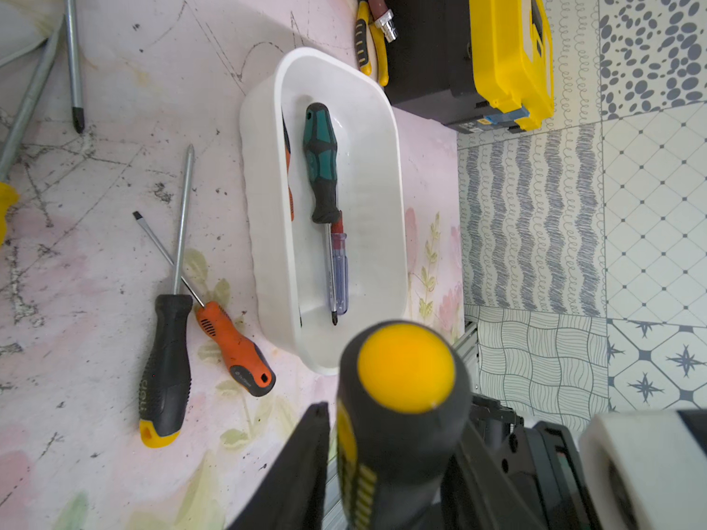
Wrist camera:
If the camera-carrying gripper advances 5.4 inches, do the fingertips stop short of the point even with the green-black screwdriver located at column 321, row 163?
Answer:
Yes
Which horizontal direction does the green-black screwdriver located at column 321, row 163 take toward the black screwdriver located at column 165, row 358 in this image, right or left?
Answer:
left
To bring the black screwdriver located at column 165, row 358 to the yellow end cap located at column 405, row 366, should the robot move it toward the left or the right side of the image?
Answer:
right
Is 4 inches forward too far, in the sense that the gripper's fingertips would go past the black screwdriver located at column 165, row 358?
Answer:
Yes
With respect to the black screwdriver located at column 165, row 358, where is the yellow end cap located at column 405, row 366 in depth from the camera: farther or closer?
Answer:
closer
